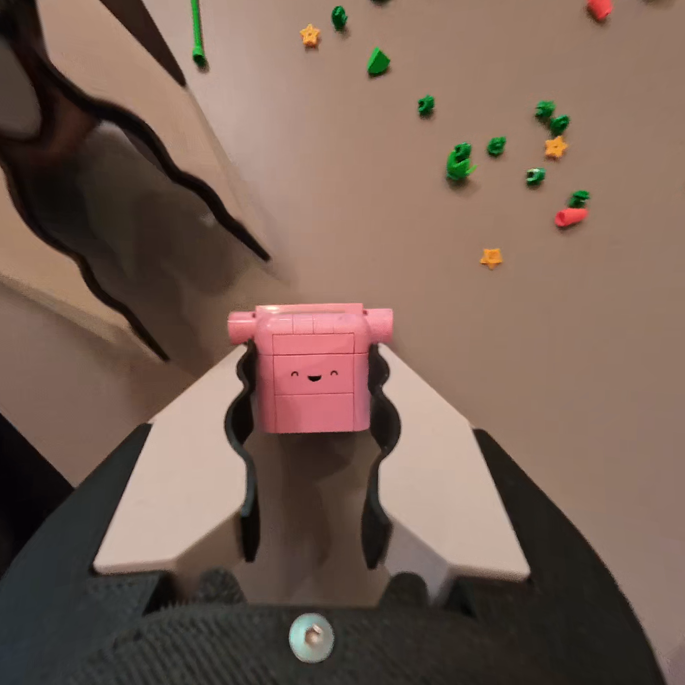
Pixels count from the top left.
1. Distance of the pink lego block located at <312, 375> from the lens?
Estimated at 5.8 inches.
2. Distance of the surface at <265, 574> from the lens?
Estimated at 7.1 inches.
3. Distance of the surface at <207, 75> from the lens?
Estimated at 8.3 inches.
